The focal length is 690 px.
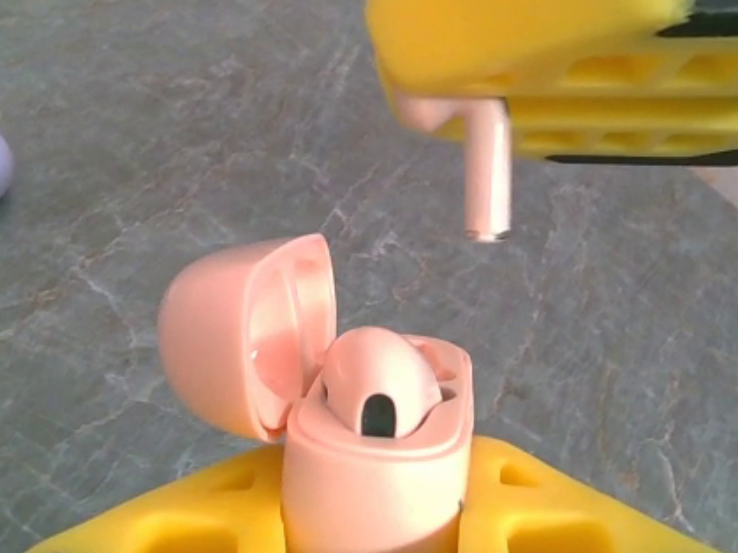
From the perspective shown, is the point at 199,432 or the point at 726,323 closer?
the point at 199,432

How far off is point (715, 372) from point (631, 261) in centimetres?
8.6

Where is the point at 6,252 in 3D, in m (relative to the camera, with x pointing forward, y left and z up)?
(0.277, 0.146, 0.010)

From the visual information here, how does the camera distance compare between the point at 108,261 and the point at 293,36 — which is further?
the point at 293,36

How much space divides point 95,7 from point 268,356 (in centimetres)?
40.2

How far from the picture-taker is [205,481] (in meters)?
0.078

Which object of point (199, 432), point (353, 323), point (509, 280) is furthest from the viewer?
point (509, 280)

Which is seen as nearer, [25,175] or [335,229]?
[25,175]

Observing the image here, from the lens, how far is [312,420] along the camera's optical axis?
0.238ft

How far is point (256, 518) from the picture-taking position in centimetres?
7.0

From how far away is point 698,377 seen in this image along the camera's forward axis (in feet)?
1.325

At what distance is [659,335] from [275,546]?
15.48 inches

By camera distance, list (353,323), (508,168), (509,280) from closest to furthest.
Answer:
1. (508,168)
2. (353,323)
3. (509,280)

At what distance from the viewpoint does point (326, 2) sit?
0.533m

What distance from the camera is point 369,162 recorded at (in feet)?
1.356

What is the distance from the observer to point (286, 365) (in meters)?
0.083

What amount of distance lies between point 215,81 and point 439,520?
14.91 inches

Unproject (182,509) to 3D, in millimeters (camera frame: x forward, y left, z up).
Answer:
(72, 19, -24)

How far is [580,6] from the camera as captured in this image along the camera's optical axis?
73 millimetres

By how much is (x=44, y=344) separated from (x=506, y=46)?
0.756ft

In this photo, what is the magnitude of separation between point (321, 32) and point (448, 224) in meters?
0.193

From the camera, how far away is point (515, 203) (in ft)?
1.472

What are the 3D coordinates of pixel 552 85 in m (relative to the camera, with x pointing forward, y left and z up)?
(0.088, -0.024, 0.025)
